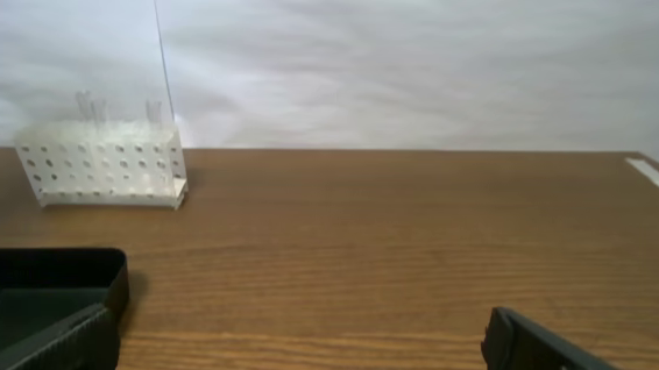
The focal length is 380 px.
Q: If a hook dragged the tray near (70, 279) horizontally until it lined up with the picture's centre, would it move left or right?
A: Right.
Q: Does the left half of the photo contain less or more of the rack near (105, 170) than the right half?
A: More.
